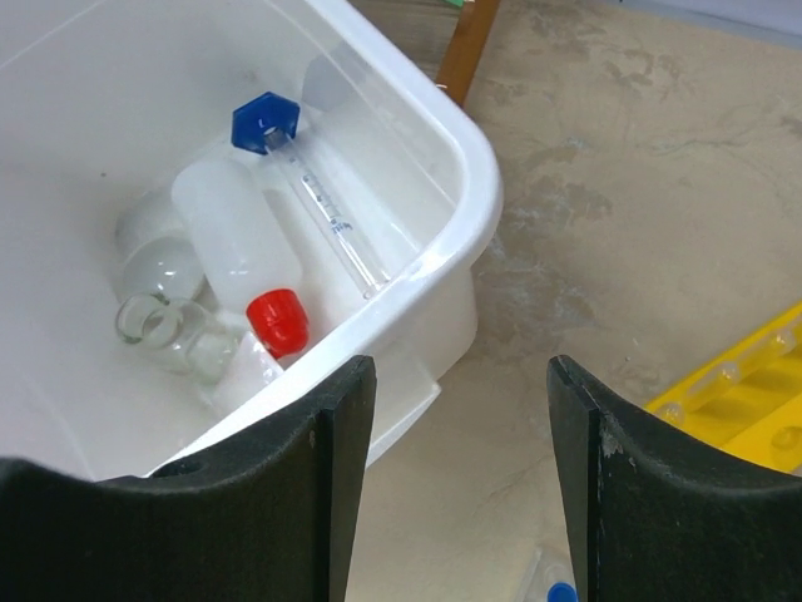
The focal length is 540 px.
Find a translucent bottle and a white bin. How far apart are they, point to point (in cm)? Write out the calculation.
Translucent bottle: at (173, 331), depth ≈ 36.2 cm
White bin: at (85, 90), depth ≈ 35.0 cm
Offset in the image plane ≈ 16.6 cm
Depth offset = 36.2 − 35.0 = 1.2 cm
Total distance = √(offset in the image plane² + depth offset²) = √(16.6² + 1.2²) = 16.6 cm
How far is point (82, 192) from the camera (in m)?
0.379
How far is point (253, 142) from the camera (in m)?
0.401
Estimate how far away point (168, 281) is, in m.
0.380
